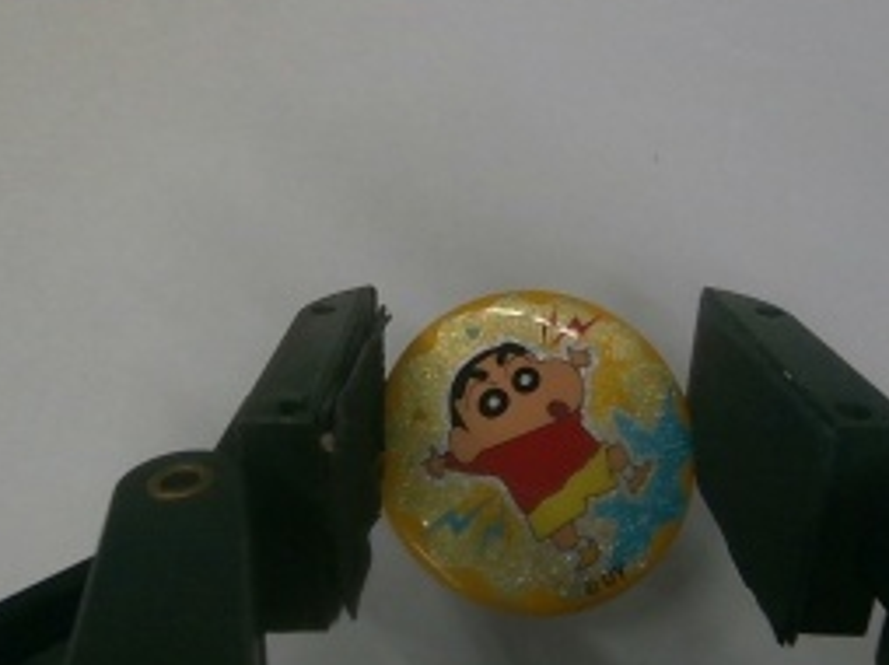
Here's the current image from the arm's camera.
- the round yellow badge width estimate (cm): 3.6
